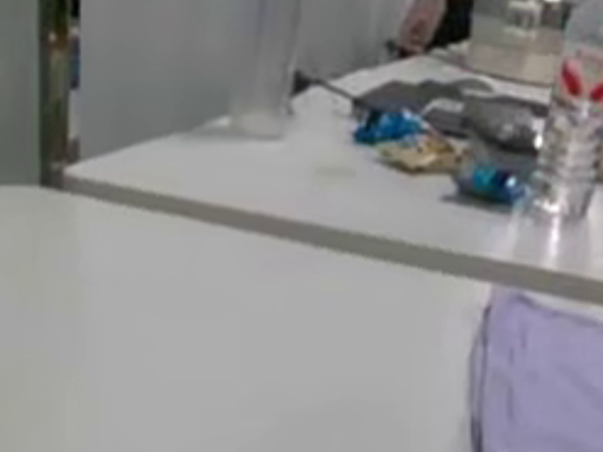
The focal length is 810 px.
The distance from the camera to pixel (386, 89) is 137.4 cm.
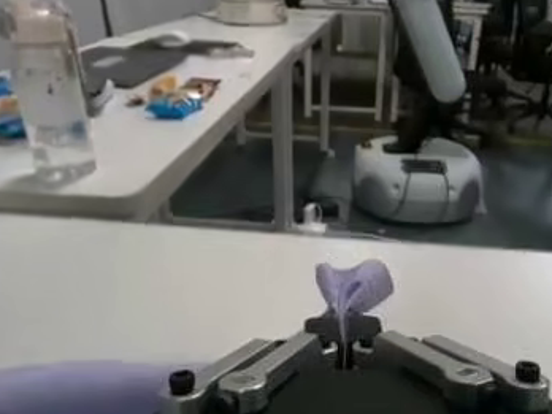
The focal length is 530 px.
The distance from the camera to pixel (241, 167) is 302.7 cm.
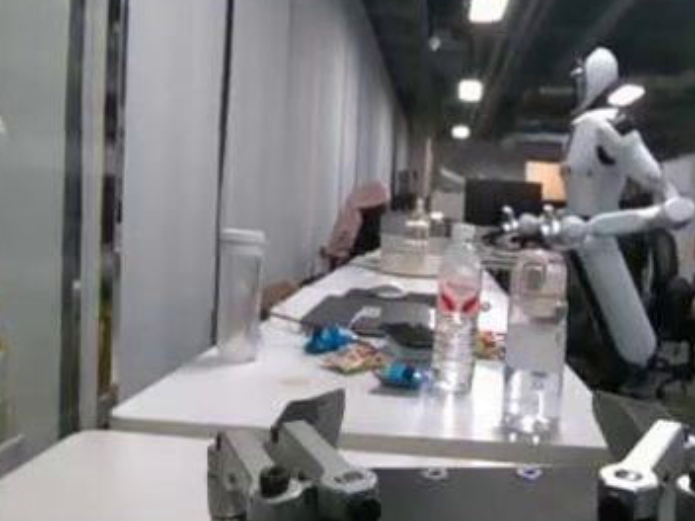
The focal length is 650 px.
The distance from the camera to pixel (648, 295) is 387.5 cm.
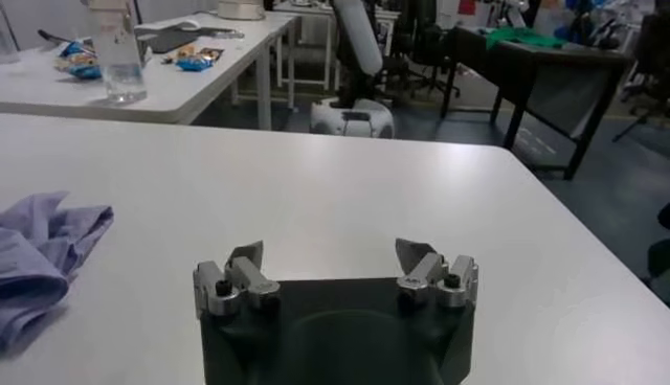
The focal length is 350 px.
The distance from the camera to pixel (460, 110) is 336.6 cm.
